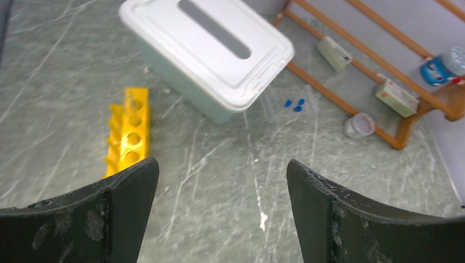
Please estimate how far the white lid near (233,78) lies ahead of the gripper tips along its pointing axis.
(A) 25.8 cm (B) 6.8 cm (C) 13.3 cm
(A) 25.8 cm
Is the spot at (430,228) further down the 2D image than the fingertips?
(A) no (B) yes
(B) yes
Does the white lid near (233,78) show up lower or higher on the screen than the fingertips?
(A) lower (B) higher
(B) higher
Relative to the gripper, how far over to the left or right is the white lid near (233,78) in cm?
0.6 cm to the right.
